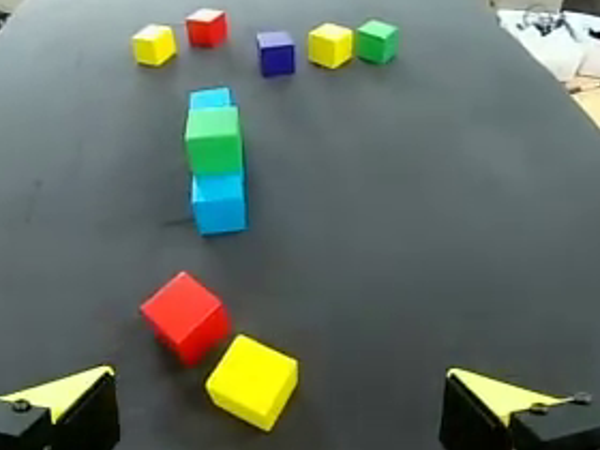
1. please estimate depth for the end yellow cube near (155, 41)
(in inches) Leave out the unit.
16.1
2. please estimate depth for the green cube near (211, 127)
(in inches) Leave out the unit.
10.3
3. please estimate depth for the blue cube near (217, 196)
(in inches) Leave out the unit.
10.4
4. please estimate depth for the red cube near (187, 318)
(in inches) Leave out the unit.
8.5
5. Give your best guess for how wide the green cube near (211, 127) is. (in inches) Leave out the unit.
1.3
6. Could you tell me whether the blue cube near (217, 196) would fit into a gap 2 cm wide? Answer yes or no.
No
